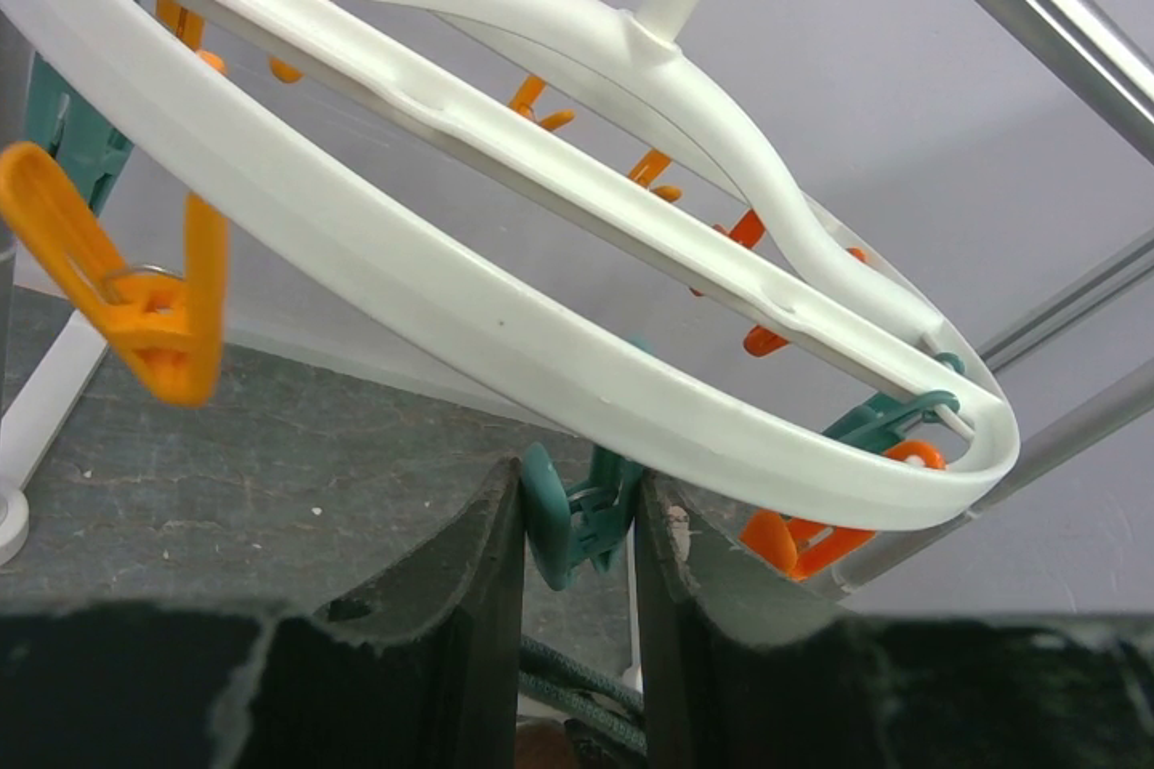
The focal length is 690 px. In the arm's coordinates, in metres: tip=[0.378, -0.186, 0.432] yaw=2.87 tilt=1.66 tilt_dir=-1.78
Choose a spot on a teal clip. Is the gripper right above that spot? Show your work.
Teal clip: at (547, 516)
Going straight down, the gripper lands: below the image
Offset right in the image ~ -0.008 m
Offset up in the image ~ -0.016 m, after correcting for the viewing angle (in raw pixels, the point is above the landing spot)
Image right, in the arm's axes = (cos(yaw), sin(yaw)) = (cos(2.87), sin(2.87)) = (-0.963, 0.268)
Image up, in the arm's axes = (-sin(yaw), cos(yaw)) = (-0.268, -0.963)
Move = offset right * image right + offset up * image up = -0.008 * (-0.963, 0.268) + (-0.016) * (-0.268, -0.963) = (0.012, 0.013) m
Target = tip + move = (0.378, -0.186) + (0.012, 0.013) = (0.390, -0.173) m
Length of the move = sqrt(0.012**2 + 0.013**2) = 0.018 m
Lined up (within 0.02 m)? 0.018 < 0.02, so yes
